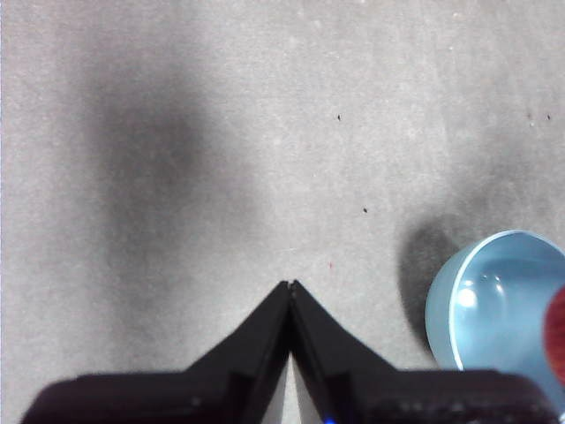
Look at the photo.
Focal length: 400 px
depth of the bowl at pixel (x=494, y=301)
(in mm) About 312 mm.
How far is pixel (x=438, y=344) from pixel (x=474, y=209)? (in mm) About 124 mm.
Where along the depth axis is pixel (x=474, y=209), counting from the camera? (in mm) About 326 mm.
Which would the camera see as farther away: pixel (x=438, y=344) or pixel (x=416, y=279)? Pixel (x=416, y=279).
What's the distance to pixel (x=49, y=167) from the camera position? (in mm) About 234 mm.
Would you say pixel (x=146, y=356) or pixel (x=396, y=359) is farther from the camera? Pixel (x=396, y=359).
